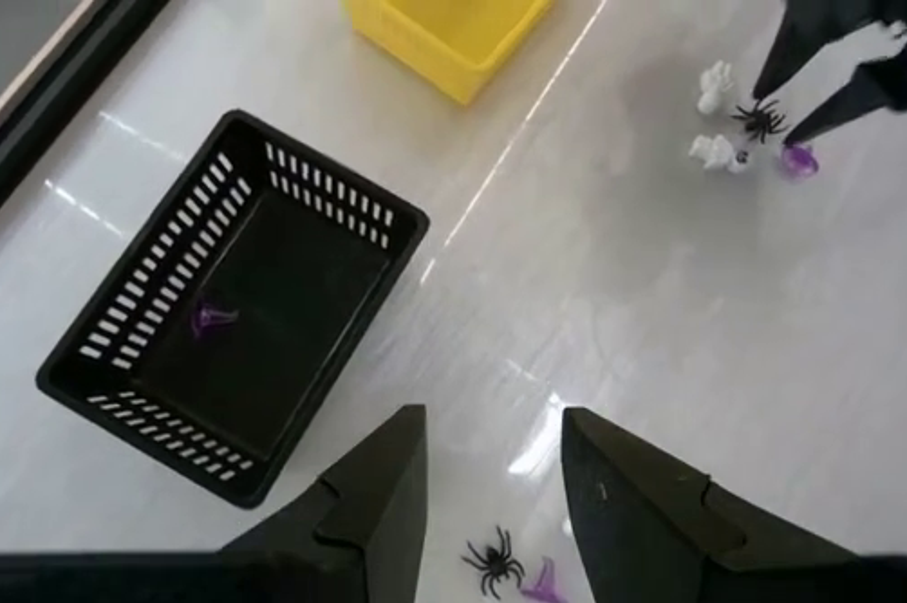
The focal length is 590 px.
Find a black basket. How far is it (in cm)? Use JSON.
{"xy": [208, 343], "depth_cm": 30.6}
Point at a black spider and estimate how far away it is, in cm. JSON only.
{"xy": [497, 565], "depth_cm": 30.0}
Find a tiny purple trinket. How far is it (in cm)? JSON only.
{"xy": [541, 593], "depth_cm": 29.8}
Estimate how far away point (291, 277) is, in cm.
31.6
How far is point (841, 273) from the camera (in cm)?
34.6
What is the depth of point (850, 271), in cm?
34.6
